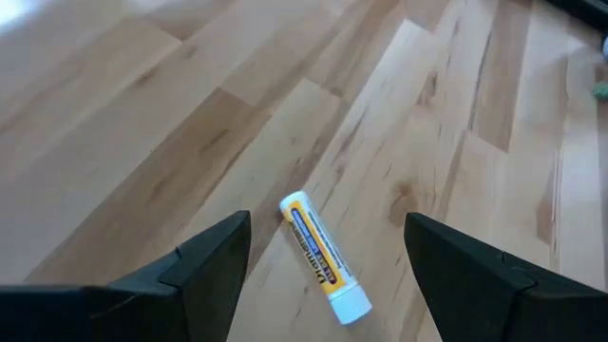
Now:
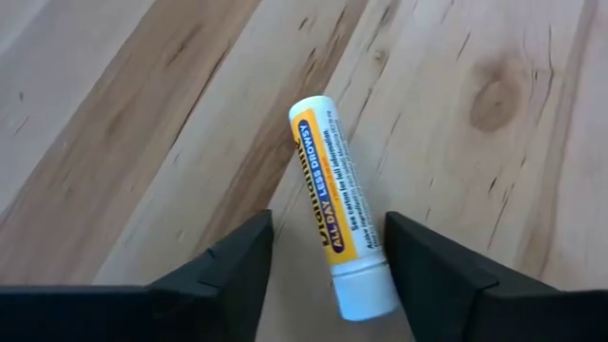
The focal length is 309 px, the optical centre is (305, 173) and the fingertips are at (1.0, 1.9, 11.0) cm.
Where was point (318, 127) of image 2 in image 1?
[304, 212]
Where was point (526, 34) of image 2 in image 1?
[422, 170]
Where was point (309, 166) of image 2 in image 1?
[303, 235]
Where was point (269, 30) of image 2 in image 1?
[272, 141]
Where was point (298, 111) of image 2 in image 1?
[290, 201]
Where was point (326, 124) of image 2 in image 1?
[308, 209]
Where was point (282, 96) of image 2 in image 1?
[276, 186]
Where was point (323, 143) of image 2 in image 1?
[310, 222]
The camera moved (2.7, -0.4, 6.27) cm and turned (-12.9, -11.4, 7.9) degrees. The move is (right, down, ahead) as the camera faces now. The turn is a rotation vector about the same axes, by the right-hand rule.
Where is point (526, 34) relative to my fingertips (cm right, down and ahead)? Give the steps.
Same point in image 1: (422, 170)
Lens distortion: small
Corrected for the turn = (422, 170) rotated by (12.9, 11.4, -7.9) degrees = (498, 72)
Shift in y = 72 − 34 = 38 px
Pixels from centre = 72 − 173 = -101 px
Depth = (focal length × move down − pixels from centre × move ahead) ÷ shift = (309 × (-0.4) − (-101) × 6.27) ÷ 38 = (-123.6 − (-633.27)) ÷ 38 = 509.67 ÷ 38 = 13.4 cm
Right of the camera = (x − centre x) × depth ÷ focal length = (526 − 305) × 13.4 ÷ 309 = 9.6 cm
Down from the camera = (y − centre y) × depth ÷ focal length = (34 − 173) × 13.4 ÷ 309 = -6.0 cm
From the fingertips = (right, down, depth) − fingertips = (9.6, -6.0, 13.4) − (1.0, 1.9, 11.0) = (8.6, -7.9, 2.4) cm
Is that point where the fingertips would close? no
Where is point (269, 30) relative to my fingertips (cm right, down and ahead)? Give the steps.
Same point in image 1: (272, 141)
Lens distortion: small
Corrected for the turn = (272, 141) rotated by (12.9, 11.4, -7.9) degrees = (324, 69)
Shift in x = 324 − 269 = 55 px
Pixels from centre = 324 − 305 = 19 px
Depth = (focal length × move right − pixels from centre × move ahead) ÷ shift = (309 × 2.7 − 19 × 6.27) ÷ 55 = (834.3 − 119.13) ÷ 55 = 715.17 ÷ 55 = 13.0 cm
Right of the camera = (x − centre x) × depth ÷ focal length = (269 − 305) × 13.0 ÷ 309 = -1.5 cm
Down from the camera = (y − centre y) × depth ÷ focal length = (30 − 173) × 13.0 ÷ 309 = -6.0 cm
From the fingertips = (right, down, depth) − fingertips = (-1.5, -6.0, 13.0) − (1.0, 1.9, 11.0) = (-2.5, -7.9, 2.0) cm
Is that point where the fingertips would close? no
